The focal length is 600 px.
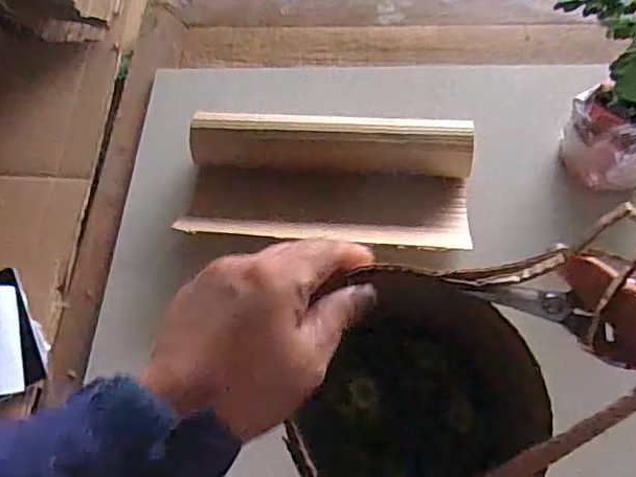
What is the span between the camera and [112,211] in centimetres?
91.6

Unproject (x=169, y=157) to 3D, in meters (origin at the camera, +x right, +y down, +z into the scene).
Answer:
(-0.233, -0.128, 0.948)

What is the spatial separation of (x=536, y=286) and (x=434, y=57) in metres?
0.789

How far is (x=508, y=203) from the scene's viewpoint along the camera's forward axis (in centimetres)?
91.3

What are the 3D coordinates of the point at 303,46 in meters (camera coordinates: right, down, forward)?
(-0.025, -0.341, 1.067)

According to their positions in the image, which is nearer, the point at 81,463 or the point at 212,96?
the point at 81,463

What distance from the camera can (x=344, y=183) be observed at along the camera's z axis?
34.70 inches

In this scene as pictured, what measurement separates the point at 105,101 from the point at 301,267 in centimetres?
79.9

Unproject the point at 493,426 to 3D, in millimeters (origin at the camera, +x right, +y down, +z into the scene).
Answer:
(103, 111, 353)

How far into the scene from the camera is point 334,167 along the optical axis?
0.881 meters

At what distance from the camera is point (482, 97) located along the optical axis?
939mm

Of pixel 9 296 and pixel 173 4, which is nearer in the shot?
pixel 9 296

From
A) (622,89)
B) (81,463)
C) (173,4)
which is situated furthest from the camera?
(173,4)

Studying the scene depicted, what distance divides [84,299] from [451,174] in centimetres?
54.4

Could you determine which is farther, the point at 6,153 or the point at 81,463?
the point at 6,153

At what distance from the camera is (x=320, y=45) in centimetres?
106.5

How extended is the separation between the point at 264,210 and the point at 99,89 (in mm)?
344

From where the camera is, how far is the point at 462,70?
37.31 inches

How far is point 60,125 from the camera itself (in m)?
0.932

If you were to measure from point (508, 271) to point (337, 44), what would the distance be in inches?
33.26

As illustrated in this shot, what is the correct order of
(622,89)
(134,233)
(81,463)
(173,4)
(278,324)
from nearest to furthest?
(81,463) < (278,324) < (622,89) < (134,233) < (173,4)

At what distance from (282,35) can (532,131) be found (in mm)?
475

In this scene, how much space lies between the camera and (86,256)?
2.852 feet
